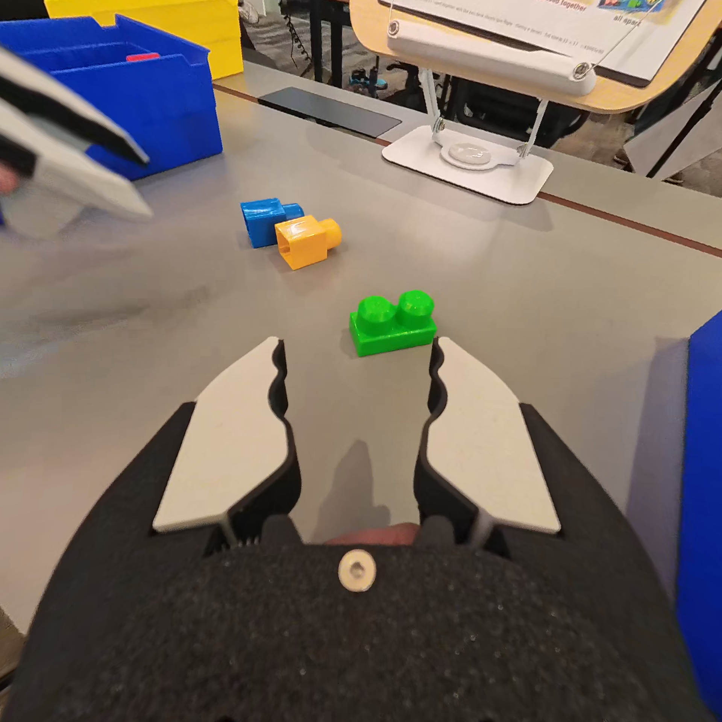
> How far is the grey table at pixel column 508, row 297 from where the picture was taken? Reply in plain English.
29.1 cm or so.
> What's the front-to-back distance from the spot at column 391, row 360 to the spot at column 286, row 194, relative to the camera? Reply in plain English.
Depth difference is 13.1 cm.
> Please report the distance between the lens and the spot at column 11, row 305. Reply in plain English.
The camera is 24.8 cm from the spot at column 11, row 305.
> Taking 15 cm as the threshold, is the spot at column 100, row 160 beyond it from the camera? True or false?
true
